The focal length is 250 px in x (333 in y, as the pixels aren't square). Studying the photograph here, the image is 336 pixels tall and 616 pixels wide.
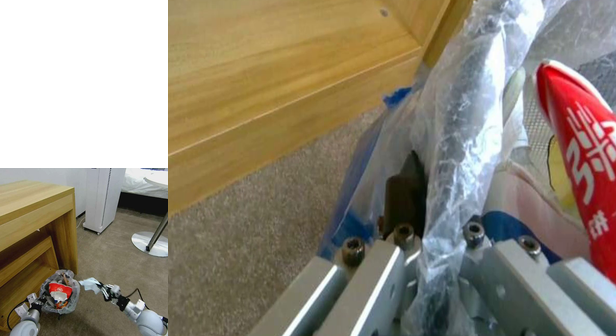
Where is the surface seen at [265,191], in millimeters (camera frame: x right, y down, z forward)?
(-157, 22, 318)

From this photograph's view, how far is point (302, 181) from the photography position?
1.115ft

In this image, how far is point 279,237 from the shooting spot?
11.99 inches

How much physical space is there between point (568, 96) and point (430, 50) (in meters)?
0.327

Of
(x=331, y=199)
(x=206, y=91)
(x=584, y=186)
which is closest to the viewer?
(x=584, y=186)

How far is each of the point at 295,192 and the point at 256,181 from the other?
47 millimetres

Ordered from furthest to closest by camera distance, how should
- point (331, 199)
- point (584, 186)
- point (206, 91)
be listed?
point (331, 199)
point (206, 91)
point (584, 186)

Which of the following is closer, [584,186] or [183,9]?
[584,186]

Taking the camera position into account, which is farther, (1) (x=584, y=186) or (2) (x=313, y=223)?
(2) (x=313, y=223)

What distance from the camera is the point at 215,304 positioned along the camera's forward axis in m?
0.259

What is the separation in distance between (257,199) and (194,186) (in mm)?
64

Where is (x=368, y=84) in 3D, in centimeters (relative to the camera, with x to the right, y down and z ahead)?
(-3.5, -9.1, 37.0)

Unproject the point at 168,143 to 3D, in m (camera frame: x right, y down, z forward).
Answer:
(-0.194, -0.016, 0.222)

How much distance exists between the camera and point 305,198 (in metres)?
0.333

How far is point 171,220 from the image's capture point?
0.270 meters

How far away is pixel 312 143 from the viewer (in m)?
0.365

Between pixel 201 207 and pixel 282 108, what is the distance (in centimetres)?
12.4

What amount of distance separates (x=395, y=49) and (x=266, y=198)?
0.791 feet

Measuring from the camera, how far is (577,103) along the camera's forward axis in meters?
0.131

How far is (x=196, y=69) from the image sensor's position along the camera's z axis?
0.258 meters

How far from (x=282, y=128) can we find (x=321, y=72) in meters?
0.069

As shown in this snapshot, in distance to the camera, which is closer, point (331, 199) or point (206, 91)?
point (206, 91)

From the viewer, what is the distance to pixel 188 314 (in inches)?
9.78
